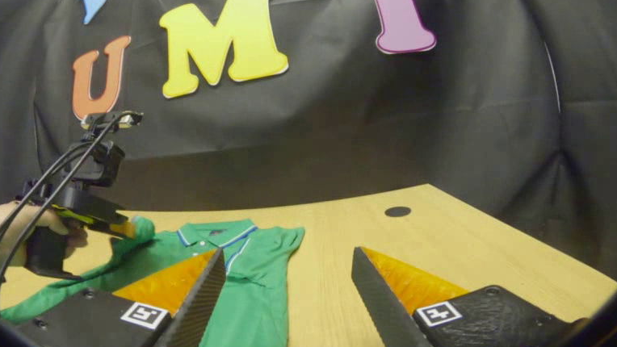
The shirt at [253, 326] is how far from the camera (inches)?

9.5 inches

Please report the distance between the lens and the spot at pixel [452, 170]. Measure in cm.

59.6 centimeters

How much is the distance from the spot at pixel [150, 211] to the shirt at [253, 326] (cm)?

59.5 centimeters

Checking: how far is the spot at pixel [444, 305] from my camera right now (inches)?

3.0 inches

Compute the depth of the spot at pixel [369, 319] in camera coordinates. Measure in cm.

24.3 centimeters

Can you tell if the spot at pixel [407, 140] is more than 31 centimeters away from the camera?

Yes

